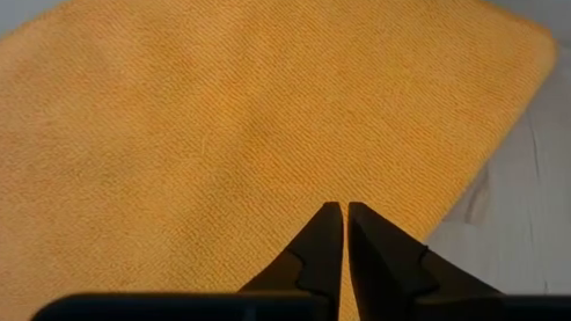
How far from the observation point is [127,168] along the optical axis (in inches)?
6.35

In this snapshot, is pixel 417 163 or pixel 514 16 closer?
pixel 417 163

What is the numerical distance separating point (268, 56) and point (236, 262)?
0.318 feet

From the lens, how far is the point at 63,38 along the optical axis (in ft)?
0.57

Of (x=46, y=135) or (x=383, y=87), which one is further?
(x=383, y=87)

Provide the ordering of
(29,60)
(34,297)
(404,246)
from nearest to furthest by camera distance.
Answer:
(404,246), (34,297), (29,60)

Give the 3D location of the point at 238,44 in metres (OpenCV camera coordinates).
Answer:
(-0.023, -0.056, 0.183)

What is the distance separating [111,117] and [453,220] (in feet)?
0.53

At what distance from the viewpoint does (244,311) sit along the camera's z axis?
0.112ft

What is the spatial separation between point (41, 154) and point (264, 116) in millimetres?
93

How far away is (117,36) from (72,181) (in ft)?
0.23

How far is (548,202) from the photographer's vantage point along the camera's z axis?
179 millimetres

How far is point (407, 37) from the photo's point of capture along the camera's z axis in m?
0.20

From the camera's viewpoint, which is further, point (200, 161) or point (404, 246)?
point (200, 161)

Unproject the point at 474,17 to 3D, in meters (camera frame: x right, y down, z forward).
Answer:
(0.108, -0.081, 0.204)

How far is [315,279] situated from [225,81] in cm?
13.3

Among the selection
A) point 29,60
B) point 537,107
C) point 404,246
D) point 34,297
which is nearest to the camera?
point 404,246

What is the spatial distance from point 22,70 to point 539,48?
26.1 cm

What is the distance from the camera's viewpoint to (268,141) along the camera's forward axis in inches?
6.73

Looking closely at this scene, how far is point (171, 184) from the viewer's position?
16.1 cm

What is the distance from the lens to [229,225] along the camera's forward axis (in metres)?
0.16

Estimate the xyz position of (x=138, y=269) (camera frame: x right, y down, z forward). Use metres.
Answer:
(-0.057, 0.042, 0.151)

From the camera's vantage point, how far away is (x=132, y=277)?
150mm
